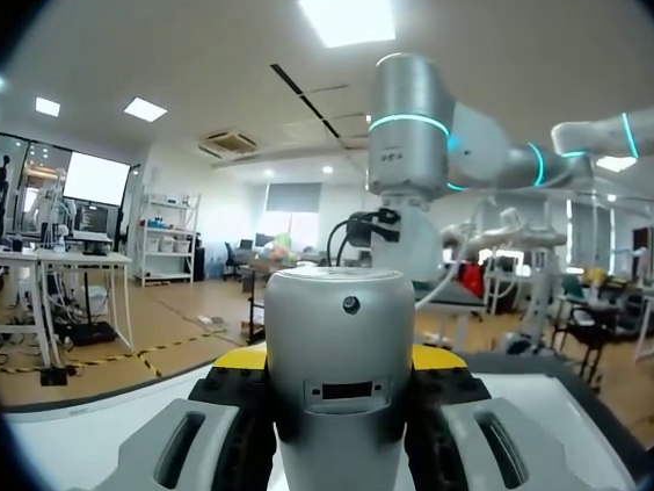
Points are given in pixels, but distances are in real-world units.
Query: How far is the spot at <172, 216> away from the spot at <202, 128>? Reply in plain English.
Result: About 6.3 feet apart.
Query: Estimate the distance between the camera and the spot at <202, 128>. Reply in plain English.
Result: Looks like 10.5 feet.
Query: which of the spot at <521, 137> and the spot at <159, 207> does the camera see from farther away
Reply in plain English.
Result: The spot at <159, 207> is farther.
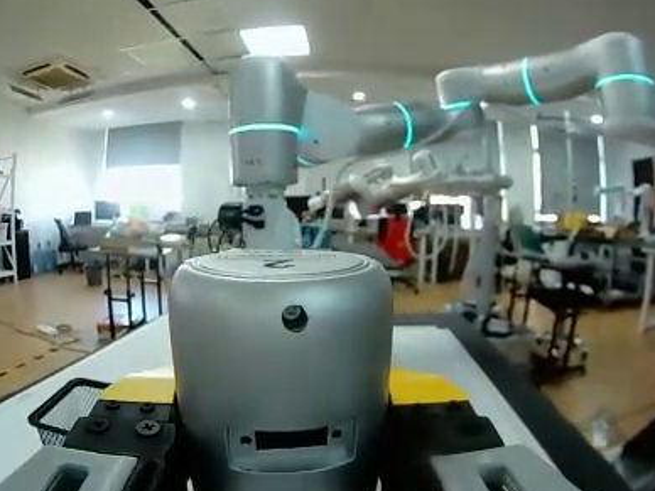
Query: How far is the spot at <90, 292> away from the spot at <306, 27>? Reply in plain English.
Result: About 12.2 feet apart.
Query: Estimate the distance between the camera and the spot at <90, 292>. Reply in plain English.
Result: Looks like 11.5 feet.
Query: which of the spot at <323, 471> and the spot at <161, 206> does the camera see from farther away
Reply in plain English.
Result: The spot at <161, 206> is farther.
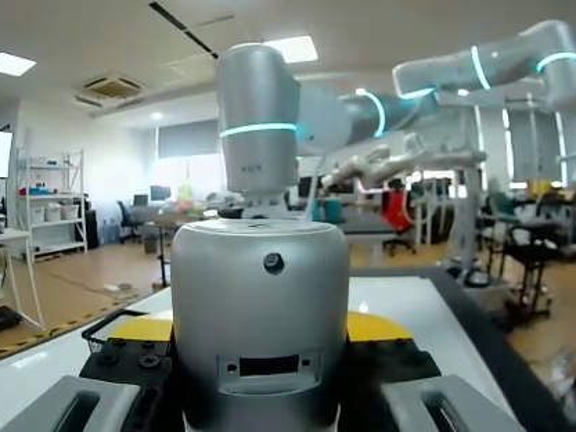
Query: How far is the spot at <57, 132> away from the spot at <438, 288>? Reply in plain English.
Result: About 18.0 feet apart.
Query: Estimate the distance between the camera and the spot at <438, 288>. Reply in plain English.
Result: Looks like 1.9 feet.
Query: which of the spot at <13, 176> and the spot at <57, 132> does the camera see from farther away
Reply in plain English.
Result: The spot at <57, 132> is farther.
